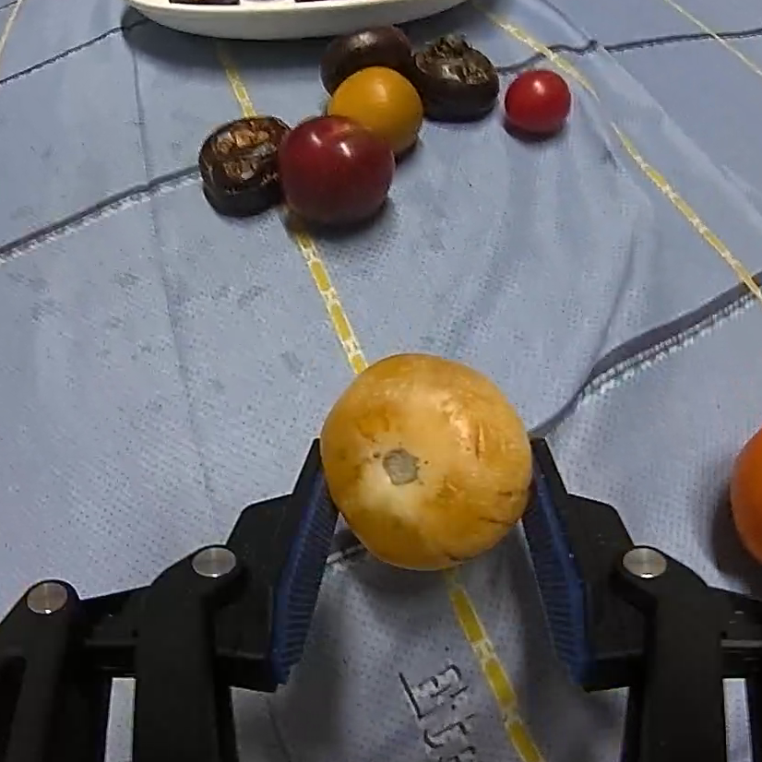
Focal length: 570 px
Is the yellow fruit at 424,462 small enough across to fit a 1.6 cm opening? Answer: no
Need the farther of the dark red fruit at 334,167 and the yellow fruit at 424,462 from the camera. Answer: the dark red fruit
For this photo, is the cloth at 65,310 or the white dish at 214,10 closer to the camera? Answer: the cloth
